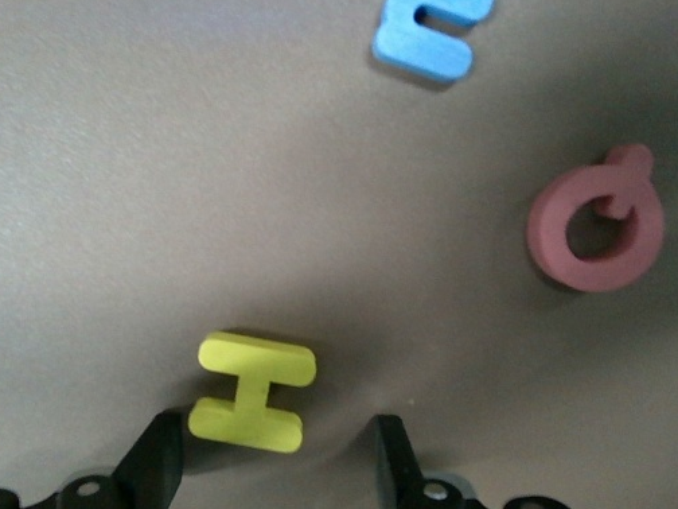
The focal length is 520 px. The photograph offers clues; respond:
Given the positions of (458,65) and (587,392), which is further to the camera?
(587,392)

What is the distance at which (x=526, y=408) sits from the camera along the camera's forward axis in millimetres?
152

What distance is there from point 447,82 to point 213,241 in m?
0.073

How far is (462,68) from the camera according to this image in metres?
0.127

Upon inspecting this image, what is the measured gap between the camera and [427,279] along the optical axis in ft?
0.470

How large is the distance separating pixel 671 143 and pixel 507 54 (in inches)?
1.95

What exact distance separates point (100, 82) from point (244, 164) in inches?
1.66

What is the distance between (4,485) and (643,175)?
19.8 centimetres

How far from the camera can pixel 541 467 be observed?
0.510ft

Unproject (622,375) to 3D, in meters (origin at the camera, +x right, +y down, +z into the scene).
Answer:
(0.080, 0.034, 0.151)

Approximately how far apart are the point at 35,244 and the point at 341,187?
0.084m

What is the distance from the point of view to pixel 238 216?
13.8cm

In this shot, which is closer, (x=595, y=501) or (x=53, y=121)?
(x=53, y=121)

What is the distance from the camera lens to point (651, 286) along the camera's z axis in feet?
0.482

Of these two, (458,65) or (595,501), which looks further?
(595,501)

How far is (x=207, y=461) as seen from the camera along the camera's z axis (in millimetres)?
150

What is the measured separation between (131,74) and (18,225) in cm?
5.1

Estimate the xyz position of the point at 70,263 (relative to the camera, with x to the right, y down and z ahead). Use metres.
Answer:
(-0.073, 0.002, 0.138)

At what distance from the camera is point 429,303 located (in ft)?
0.475

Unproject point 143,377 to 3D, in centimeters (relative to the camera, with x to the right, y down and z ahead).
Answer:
(-5.6, 3.5, 14.5)

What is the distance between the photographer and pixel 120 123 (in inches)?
5.20
